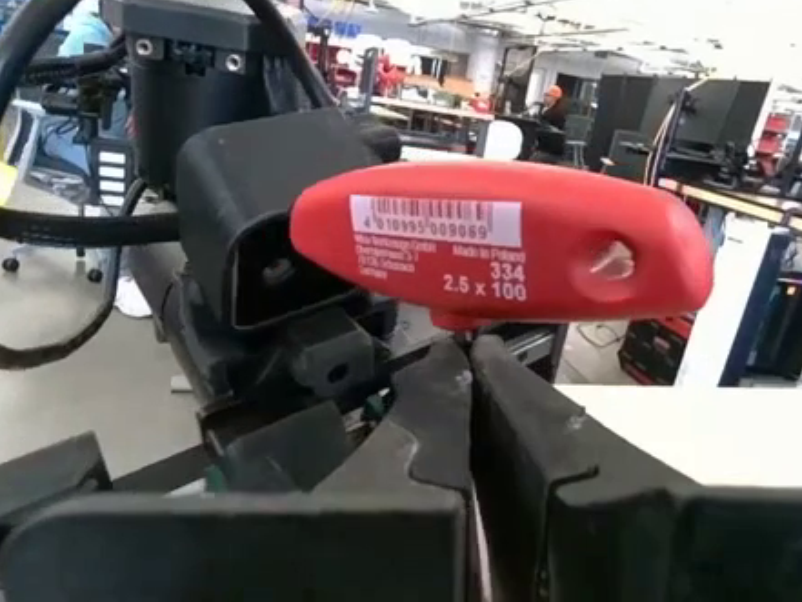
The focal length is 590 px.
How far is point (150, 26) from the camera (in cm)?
18.4
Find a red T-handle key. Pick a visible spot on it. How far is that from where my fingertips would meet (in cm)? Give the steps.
Where the fingertips would meet: at (458, 373), depth ≈ 10.9 cm
Red T-handle key: at (486, 239), depth ≈ 9.2 cm
Forward = object depth − fingertip depth = 9.2 − 10.9 = -1.7 cm
Right of the fingertips ≈ 0.3 cm
Down from the fingertips ≈ -2.4 cm
Distance = √(forward² + right² + down²) = √((-1.7)² + 0.3² + (-2.4)²) = 3.0 cm
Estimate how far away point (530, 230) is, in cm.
8.9
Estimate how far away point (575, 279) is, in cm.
8.9
